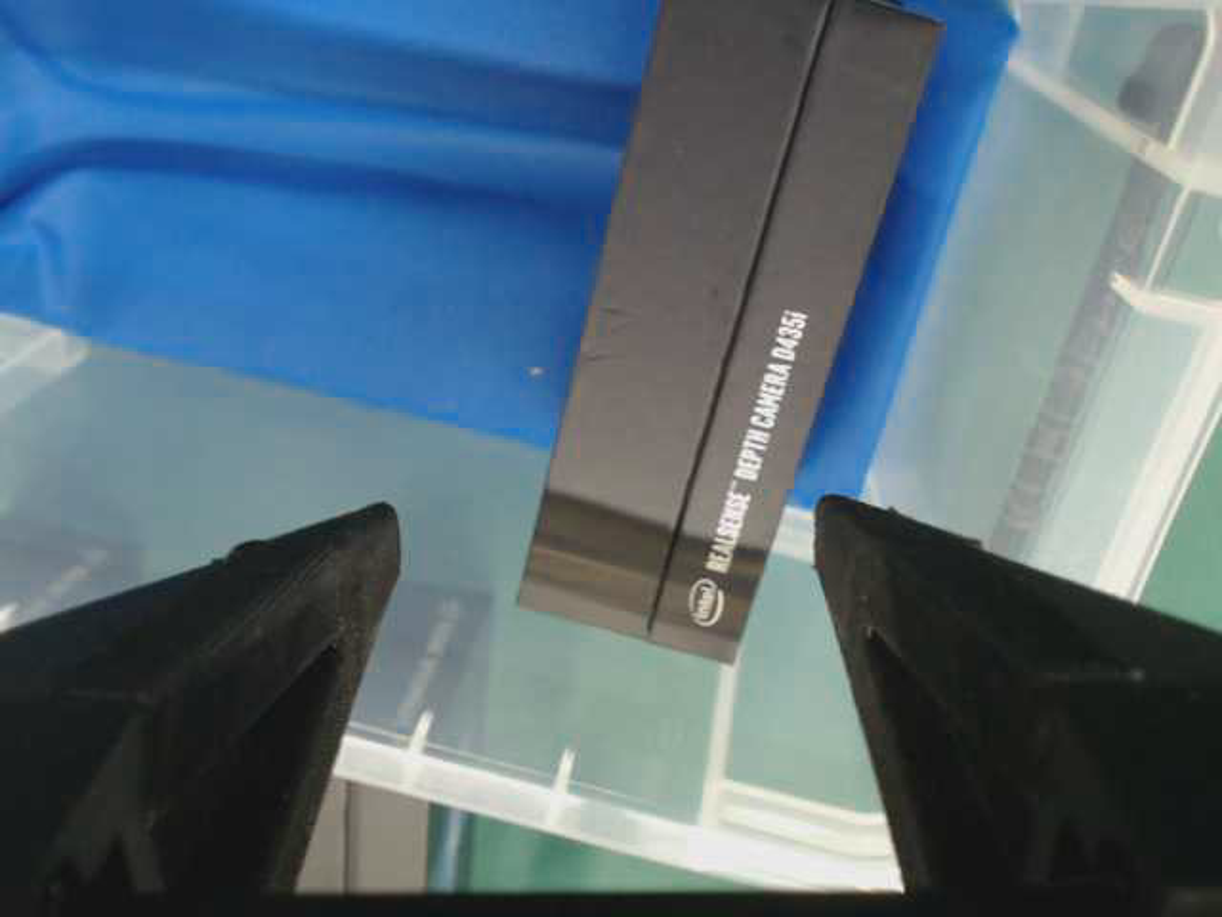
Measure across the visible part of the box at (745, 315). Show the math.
Actual size ≈ 5.0 cm
Endpoints: (598, 274), (839, 342)
Apparent size = √((839 - 598)² + (342 - 274)²) = 250 px
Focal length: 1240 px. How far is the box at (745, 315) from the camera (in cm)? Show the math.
Depth = focal length × actual size / apparent size = 1240 × 5.0 / 250 = 24.8 cm
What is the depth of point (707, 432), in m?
0.26
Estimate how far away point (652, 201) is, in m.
0.25
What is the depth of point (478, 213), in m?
0.33
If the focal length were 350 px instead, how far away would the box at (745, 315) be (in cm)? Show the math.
Depth = focal length × actual size / apparent size = 350 × 5.0 / 250 = 7.0 cm
